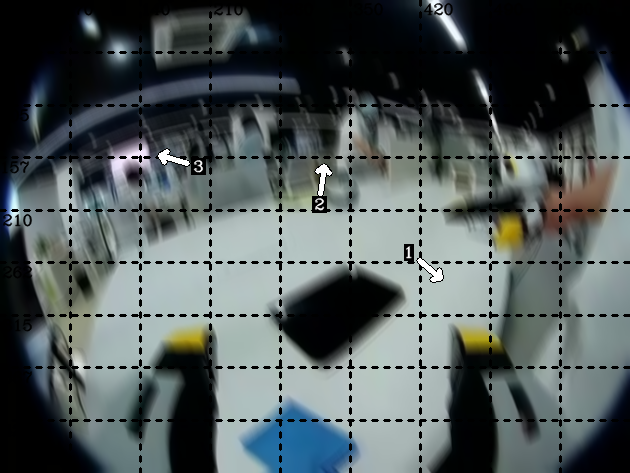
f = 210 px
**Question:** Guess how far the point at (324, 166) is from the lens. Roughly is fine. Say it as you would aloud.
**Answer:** four thousand five hundred five millimetres

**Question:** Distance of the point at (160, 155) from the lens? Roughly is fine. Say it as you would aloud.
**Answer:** four thousand three hundred seventy-six millimetres

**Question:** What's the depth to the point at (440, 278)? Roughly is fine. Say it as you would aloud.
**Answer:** four hundred twenty-one millimetres

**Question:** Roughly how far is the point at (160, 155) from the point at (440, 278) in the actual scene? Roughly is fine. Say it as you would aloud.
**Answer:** seven thousand one hundred two millimetres

